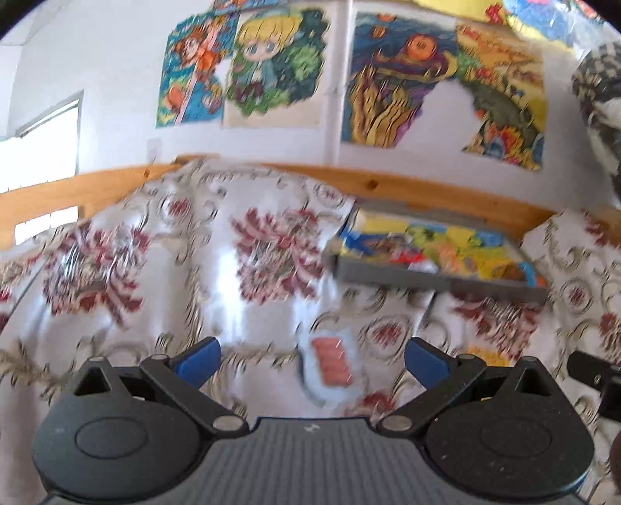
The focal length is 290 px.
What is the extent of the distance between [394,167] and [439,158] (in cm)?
11.5

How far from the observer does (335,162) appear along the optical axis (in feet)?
2.162

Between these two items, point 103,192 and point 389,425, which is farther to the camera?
point 103,192

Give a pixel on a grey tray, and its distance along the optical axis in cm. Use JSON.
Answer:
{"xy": [392, 274], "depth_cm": 39.6}

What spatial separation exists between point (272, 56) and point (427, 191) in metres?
0.518

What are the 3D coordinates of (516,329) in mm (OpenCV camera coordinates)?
(281, 83, 319)

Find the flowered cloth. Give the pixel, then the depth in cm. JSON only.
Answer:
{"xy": [155, 280], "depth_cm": 32.2}

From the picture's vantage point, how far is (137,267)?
321mm

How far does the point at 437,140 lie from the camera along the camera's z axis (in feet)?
1.935

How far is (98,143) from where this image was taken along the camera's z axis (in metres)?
0.773

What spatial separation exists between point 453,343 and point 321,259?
0.728 feet

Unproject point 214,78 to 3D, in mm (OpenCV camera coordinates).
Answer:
(-272, -529, 633)

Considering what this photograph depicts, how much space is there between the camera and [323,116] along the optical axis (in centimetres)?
62.4

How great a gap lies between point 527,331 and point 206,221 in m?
0.471

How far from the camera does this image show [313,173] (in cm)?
61.0

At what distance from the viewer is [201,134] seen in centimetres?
69.5

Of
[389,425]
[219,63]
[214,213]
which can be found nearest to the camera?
[389,425]

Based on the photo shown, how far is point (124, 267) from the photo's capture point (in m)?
0.305

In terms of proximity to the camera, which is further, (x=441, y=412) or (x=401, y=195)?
(x=401, y=195)
